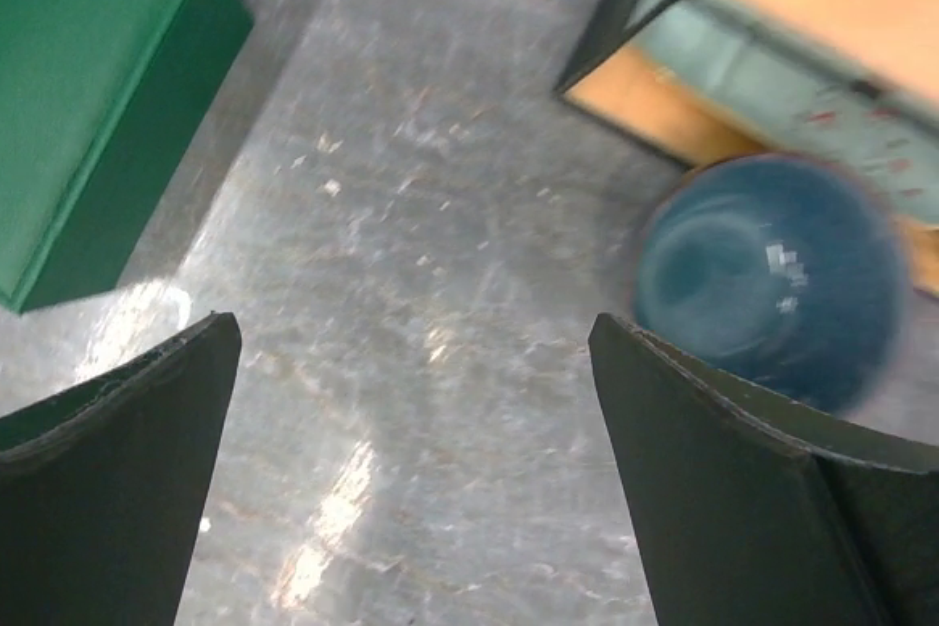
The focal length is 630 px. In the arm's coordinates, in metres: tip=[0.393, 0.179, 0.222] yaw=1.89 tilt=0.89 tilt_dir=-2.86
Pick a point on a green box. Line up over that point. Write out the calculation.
Green box: pixel (78, 34)
Where the gripper would land: (399, 286)
Error right in the picture ≈ -0.131 m
Error up in the picture ≈ 0.108 m
Picture right, in the arm's axes = (cos(yaw), sin(yaw)) = (cos(1.89), sin(1.89)) = (-0.314, 0.949)
Picture up, in the arm's axes = (-sin(yaw), cos(yaw)) = (-0.949, -0.314)
Move = error right × picture right + error up × picture up = -0.131 × (-0.314, 0.949) + 0.108 × (-0.949, -0.314) = (-0.061, -0.158) m
New position = tip + move = (0.393, 0.179) + (-0.061, -0.158) = (0.332, 0.021) m
Length of the move = √((-0.061)² + (-0.158)²) = 0.169 m
Lined up to begin with (within 0.02 m)? 0.169 ≥ 0.02, so no
